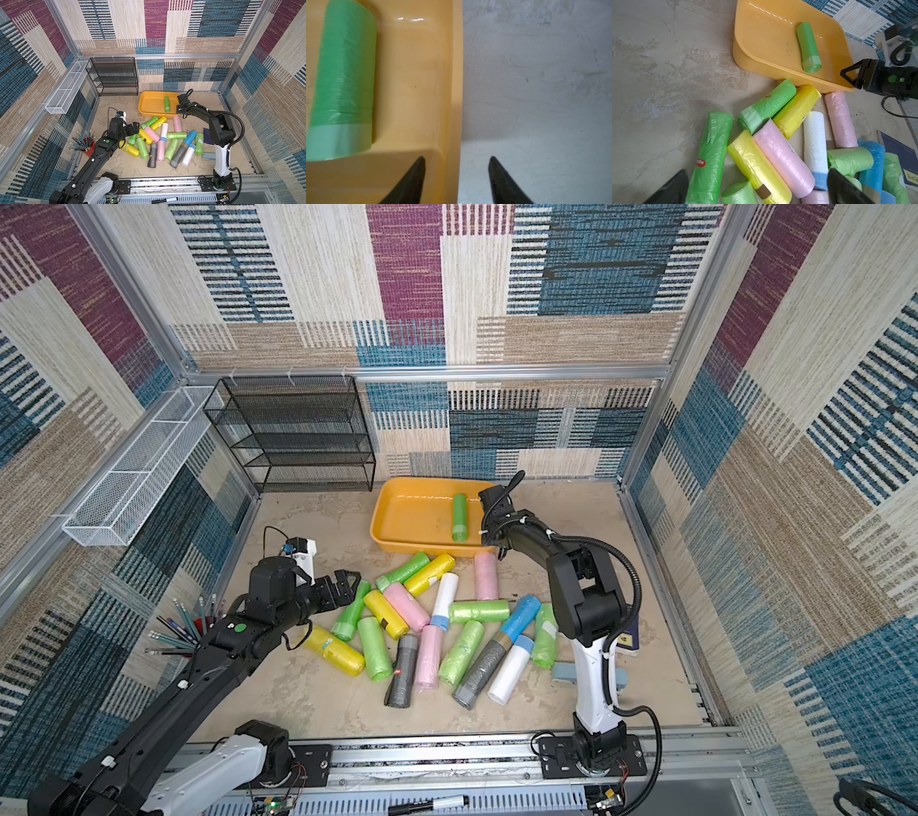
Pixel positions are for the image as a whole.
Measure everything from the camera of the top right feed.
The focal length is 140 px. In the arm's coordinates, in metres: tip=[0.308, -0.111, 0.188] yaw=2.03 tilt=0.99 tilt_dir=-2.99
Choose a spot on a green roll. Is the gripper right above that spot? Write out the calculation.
Green roll: at (766, 104)
Where the gripper would land: (720, 171)
Error right in the image: about 0.074 m
Error up in the image: about 0.104 m
Image right, in the arm's axes = (cos(yaw), sin(yaw)) = (cos(2.03), sin(2.03)) = (-0.443, 0.896)
Image up, in the arm's axes = (-sin(yaw), cos(yaw)) = (-0.896, -0.443)
Move = error right * image right + error up * image up = 0.074 * (-0.443, 0.896) + 0.104 * (-0.896, -0.443) = (-0.126, 0.020) m
Goal = tip + move = (0.308, -0.111) + (-0.126, 0.020) = (0.182, -0.091) m
Distance to move = sqrt((-0.126)^2 + 0.020^2) = 0.128 m
Lined up (within 0.02 m)? 0.128 >= 0.02, so no
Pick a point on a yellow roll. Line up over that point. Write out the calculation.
Yellow roll: at (797, 109)
Where the gripper would land: (720, 171)
Error right in the image: about 0.142 m
Error up in the image: about 0.104 m
Image right, in the arm's axes = (cos(yaw), sin(yaw)) = (cos(2.03), sin(2.03)) = (-0.443, 0.896)
Image up, in the arm's axes = (-sin(yaw), cos(yaw)) = (-0.896, -0.443)
Move = error right * image right + error up * image up = 0.142 * (-0.443, 0.896) + 0.104 * (-0.896, -0.443) = (-0.156, 0.081) m
Goal = tip + move = (0.308, -0.111) + (-0.156, 0.081) = (0.152, -0.030) m
Distance to move = sqrt((-0.156)^2 + 0.081^2) = 0.176 m
Already lined up (within 0.02 m)? 0.176 >= 0.02, so no
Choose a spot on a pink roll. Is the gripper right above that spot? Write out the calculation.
Pink roll: at (840, 120)
Where the gripper would land: (720, 171)
Error right in the image: about 0.283 m
Error up in the image: about 0.102 m
Image right, in the arm's axes = (cos(yaw), sin(yaw)) = (cos(2.03), sin(2.03)) = (-0.443, 0.896)
Image up, in the arm's axes = (-sin(yaw), cos(yaw)) = (-0.896, -0.443)
Move = error right * image right + error up * image up = 0.283 * (-0.443, 0.896) + 0.102 * (-0.896, -0.443) = (-0.217, 0.208) m
Goal = tip + move = (0.308, -0.111) + (-0.217, 0.208) = (0.091, 0.097) m
Distance to move = sqrt((-0.217)^2 + 0.208^2) = 0.301 m
Lined up (within 0.02 m)? 0.301 >= 0.02, so no
